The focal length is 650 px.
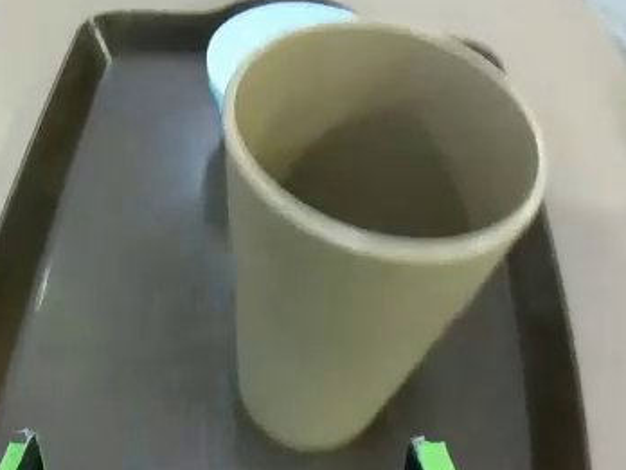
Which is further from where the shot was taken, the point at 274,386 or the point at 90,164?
the point at 90,164

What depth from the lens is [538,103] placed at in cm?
45.0

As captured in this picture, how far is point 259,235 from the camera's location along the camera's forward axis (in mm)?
160

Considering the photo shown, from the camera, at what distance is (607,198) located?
0.40 metres

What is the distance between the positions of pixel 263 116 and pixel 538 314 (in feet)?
0.65

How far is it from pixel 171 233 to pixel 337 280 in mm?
202

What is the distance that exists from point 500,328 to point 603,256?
98mm

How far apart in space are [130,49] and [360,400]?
312mm

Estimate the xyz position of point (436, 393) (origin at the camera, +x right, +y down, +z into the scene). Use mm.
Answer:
(60, 74, 300)

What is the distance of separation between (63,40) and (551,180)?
1.155 feet

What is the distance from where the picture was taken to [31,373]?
10.98 inches

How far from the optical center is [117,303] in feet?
1.01

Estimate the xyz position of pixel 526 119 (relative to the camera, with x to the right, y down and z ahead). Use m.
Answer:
(0.061, -0.033, 0.177)

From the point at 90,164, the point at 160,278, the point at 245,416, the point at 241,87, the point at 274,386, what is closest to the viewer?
the point at 241,87

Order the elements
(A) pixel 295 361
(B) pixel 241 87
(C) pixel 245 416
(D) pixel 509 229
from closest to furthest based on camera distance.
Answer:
(D) pixel 509 229
(B) pixel 241 87
(A) pixel 295 361
(C) pixel 245 416

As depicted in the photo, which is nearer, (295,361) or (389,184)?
(295,361)

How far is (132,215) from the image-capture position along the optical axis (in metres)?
0.34

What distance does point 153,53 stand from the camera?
0.43m

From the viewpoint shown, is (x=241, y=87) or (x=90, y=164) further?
(x=90, y=164)

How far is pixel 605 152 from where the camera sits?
43.0 centimetres

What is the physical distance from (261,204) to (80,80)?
28.6 cm

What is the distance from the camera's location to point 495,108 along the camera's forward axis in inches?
7.43

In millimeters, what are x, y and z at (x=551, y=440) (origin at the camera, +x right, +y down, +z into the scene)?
(113, 93, 280)
